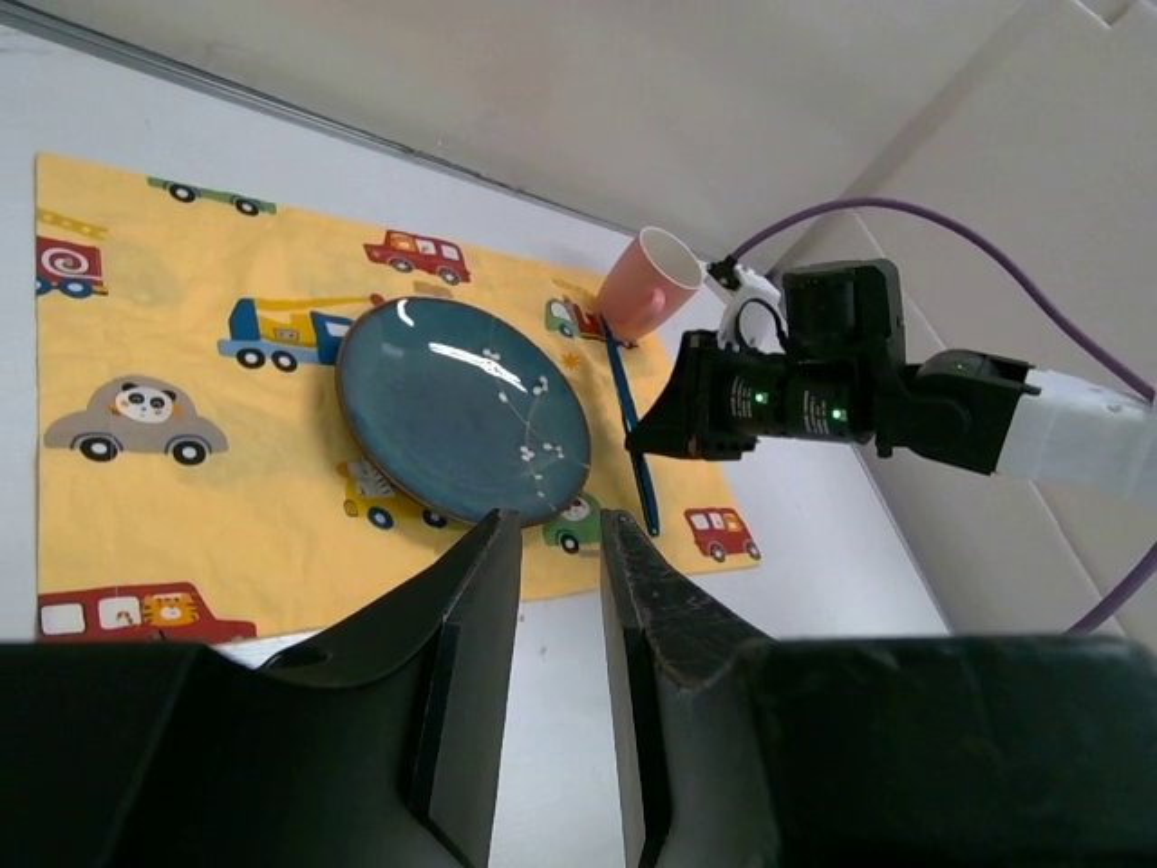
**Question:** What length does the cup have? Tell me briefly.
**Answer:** Roughly 0.112 metres.

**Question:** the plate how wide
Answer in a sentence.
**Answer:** My estimate is 0.209 metres.

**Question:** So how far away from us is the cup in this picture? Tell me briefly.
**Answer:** Roughly 0.674 metres from the viewpoint.

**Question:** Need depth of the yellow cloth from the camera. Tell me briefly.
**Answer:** Around 0.407 metres.

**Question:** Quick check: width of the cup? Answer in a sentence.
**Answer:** It's about 0.075 metres across.

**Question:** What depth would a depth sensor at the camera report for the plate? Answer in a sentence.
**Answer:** It's 0.560 metres away.

